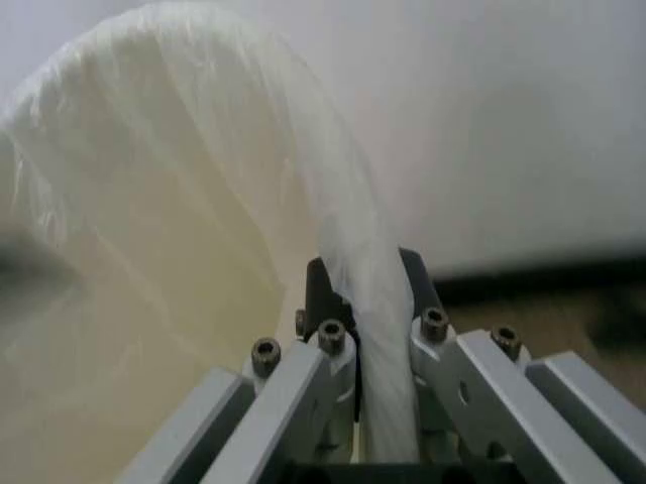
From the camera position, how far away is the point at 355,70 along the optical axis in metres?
0.347

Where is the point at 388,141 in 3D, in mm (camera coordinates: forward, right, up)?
(377, 81, 89)

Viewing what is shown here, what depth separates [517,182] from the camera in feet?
1.185

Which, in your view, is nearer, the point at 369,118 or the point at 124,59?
the point at 124,59

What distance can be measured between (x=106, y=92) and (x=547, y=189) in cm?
40.8

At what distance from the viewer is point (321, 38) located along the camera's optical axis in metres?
0.340

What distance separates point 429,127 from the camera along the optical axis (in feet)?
1.170

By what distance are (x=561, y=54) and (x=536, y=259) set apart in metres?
0.186

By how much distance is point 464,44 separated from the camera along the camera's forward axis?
12.18 inches

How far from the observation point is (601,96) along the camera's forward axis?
30.2 cm

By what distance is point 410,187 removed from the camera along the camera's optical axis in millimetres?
398

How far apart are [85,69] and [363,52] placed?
25.6 cm

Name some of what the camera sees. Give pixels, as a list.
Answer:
- garbage bag (202, 223)

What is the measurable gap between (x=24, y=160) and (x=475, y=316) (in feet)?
1.536

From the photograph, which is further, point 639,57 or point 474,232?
point 474,232

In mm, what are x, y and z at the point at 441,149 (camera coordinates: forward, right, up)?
(366, 139, 80)

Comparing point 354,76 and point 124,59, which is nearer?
point 124,59

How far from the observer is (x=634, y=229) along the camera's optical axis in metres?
0.354
